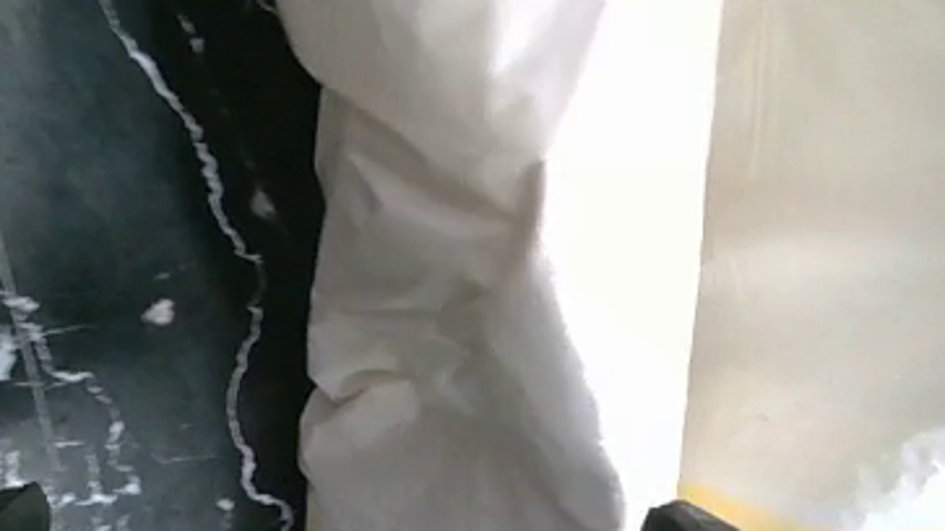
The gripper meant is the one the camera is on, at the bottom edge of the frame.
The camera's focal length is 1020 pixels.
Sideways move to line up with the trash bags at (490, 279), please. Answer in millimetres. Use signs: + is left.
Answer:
-20
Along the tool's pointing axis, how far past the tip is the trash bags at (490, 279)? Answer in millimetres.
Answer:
22
